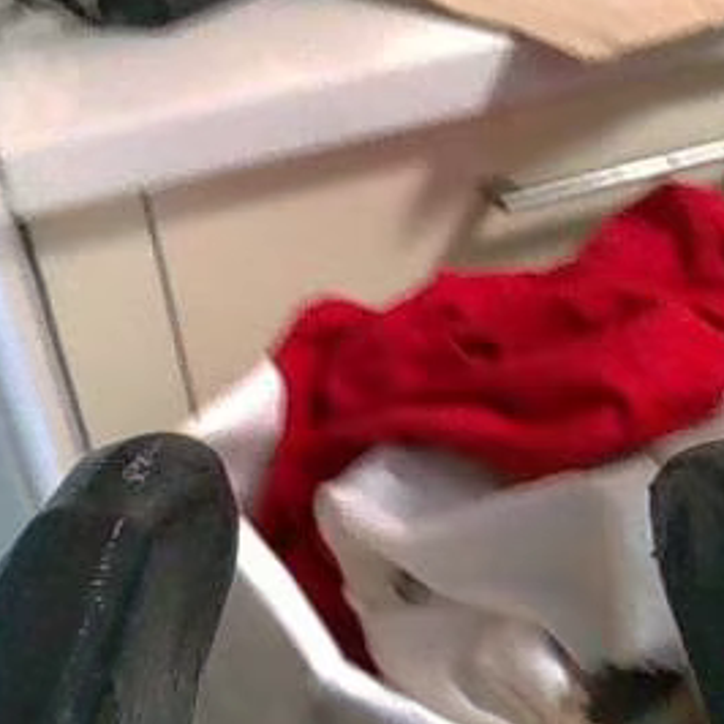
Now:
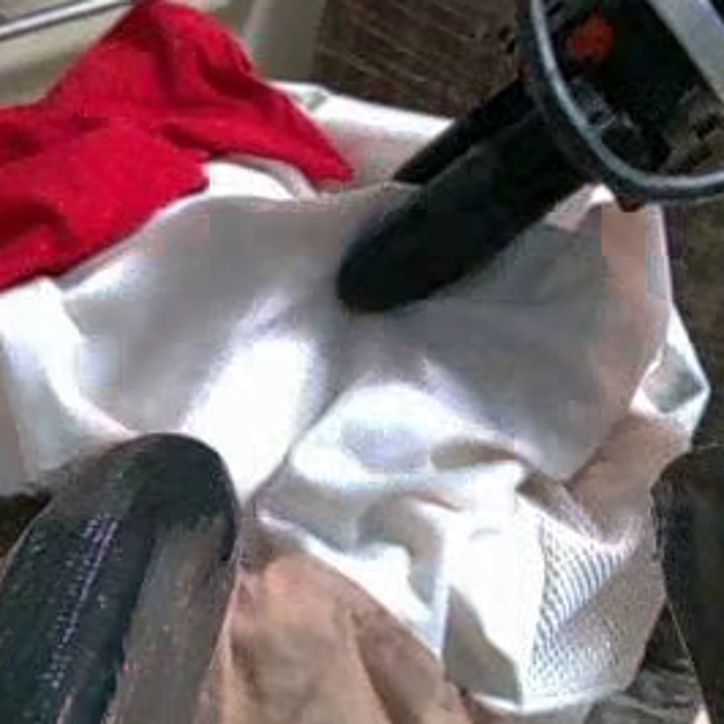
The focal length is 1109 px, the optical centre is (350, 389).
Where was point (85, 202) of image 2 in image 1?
[648, 387]
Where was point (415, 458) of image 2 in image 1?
out of view
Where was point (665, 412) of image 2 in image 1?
out of view
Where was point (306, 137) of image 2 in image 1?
out of view
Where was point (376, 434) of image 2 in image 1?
out of view
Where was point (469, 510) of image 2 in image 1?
out of view
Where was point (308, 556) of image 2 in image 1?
out of view
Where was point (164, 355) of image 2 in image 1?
out of view
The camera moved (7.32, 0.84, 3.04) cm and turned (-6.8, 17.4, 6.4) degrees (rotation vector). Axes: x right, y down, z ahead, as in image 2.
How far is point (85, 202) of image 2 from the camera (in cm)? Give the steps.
In image 1: (648, 387)
Lens distortion: small
With the camera's turn undone = (648, 387) rotated by (6.8, -17.4, -6.4) degrees = (296, 242)
Shift in x = 296 − 85 = 211 px
Pixels from centre = 296 − 350 = -54 px
Depth = (focal length × move right − pixels from centre × move ahead) / shift = (1109 × 7.32 − (-54) × 3.04) / 211 = (8117.88 − (-164.16)) / 211 = 8282.04 / 211 = 39.3 cm
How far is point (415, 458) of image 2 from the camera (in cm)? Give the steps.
In image 1: out of view, so can't triangulate
Depth by eye ≈ 30.2 cm
